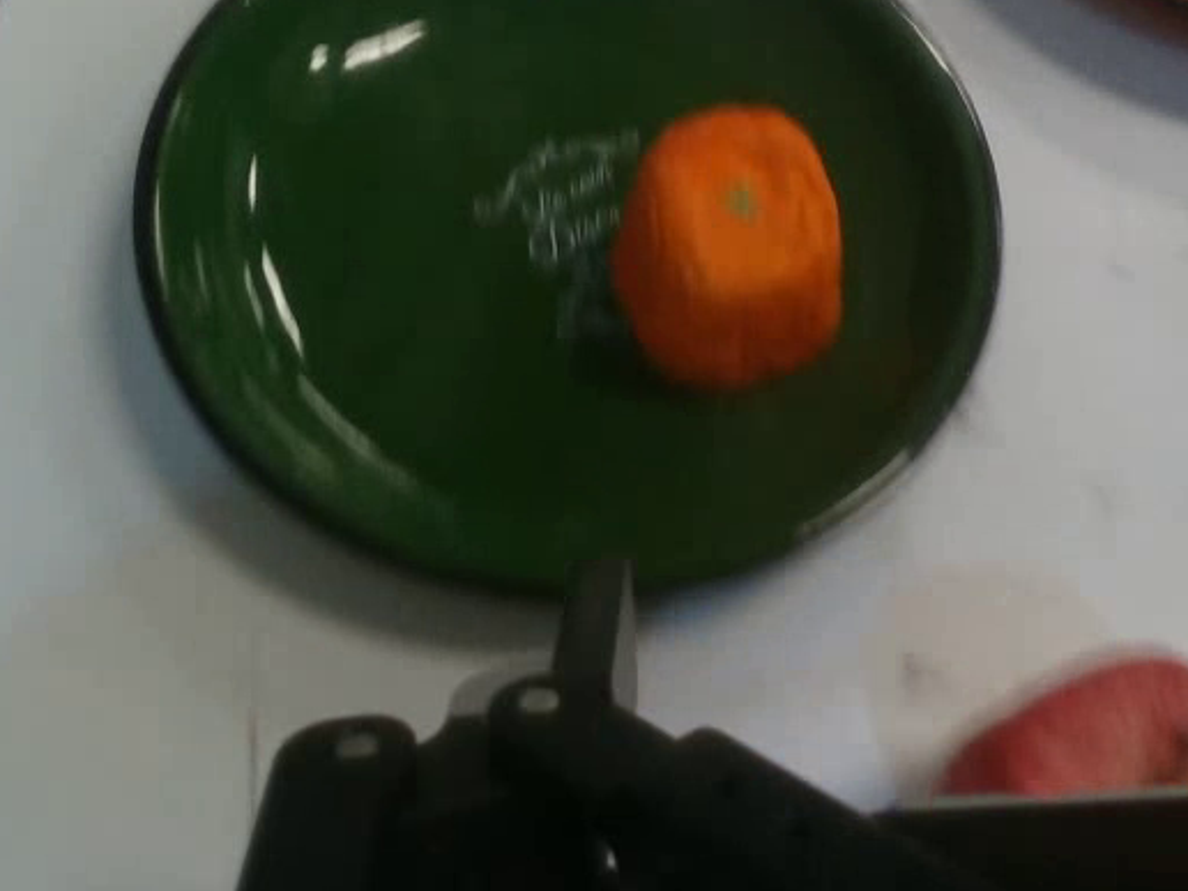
### will need to grip the orange toy fruit at (728, 247), how wide is it
Report lengths in centimeters. Spell it out.
Six centimetres.

### Give the depth of the orange toy fruit at (728, 247) relative to the camera. Report lengths in centimeters. Spell it out.
Thirty-four centimetres.

### depth from camera for the green plate
Report lengths in centimeters. Spell it out.
Thirty-eight centimetres.

